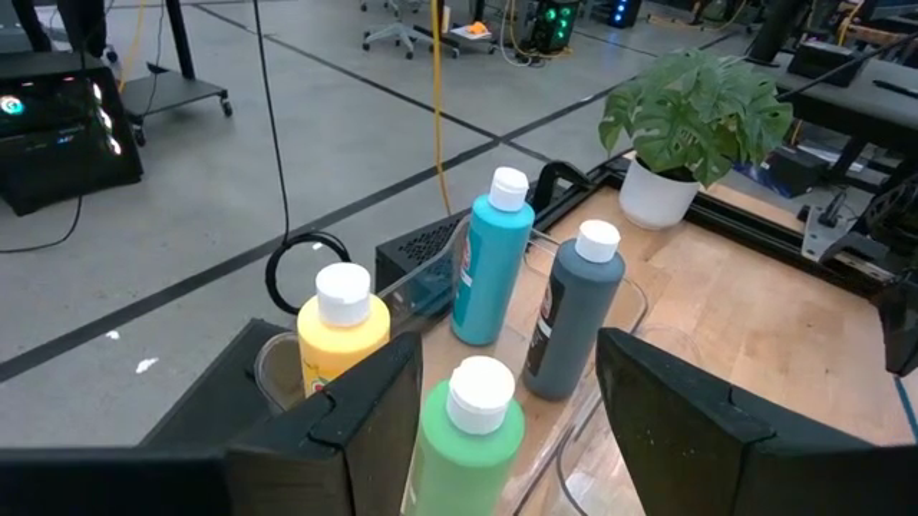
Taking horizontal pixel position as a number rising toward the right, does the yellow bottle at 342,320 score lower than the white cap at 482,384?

yes

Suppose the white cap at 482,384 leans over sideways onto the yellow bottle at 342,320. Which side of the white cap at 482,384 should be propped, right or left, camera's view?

left

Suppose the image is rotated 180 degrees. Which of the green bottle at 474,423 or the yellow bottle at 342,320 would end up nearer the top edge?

the green bottle

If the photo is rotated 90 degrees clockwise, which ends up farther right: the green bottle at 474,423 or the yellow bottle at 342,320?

the yellow bottle

